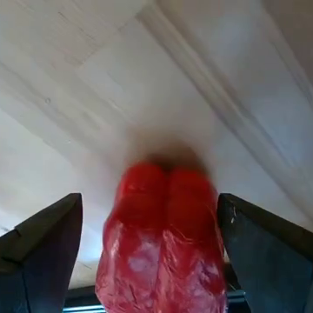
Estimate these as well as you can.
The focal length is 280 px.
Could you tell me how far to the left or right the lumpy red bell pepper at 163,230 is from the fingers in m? 0.003 m to the right
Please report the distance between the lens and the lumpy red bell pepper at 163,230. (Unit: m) 0.109 m
